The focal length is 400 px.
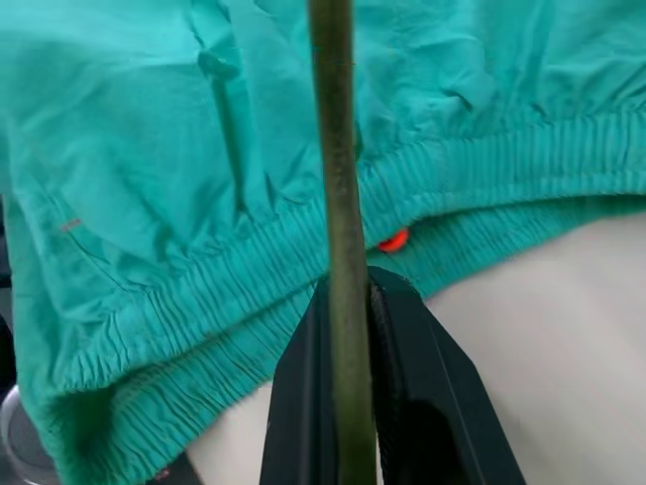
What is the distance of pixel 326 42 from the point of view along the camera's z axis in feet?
0.201

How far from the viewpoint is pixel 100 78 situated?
12.7cm

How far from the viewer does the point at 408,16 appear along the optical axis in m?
0.123

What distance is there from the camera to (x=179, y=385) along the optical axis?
0.391 feet

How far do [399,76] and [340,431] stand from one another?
10.1 centimetres

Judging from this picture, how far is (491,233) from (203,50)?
0.111m

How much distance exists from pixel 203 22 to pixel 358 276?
0.117 metres

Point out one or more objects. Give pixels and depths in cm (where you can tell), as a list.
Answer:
- wire [333,152]
- elastic waistband [302,263]: 11.7 cm

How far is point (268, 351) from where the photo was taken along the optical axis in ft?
0.398

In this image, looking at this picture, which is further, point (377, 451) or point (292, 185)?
point (292, 185)

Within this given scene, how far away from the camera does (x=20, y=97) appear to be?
127 mm

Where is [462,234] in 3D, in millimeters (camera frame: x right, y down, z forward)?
(45, -2, 125)

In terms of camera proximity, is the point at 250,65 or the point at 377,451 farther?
the point at 250,65

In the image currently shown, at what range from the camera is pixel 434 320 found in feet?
0.231

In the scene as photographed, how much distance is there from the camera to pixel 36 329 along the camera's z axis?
11.5 centimetres

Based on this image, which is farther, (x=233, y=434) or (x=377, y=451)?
(x=233, y=434)

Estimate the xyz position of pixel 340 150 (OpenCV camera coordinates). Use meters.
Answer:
(0.004, -0.015, 0.067)
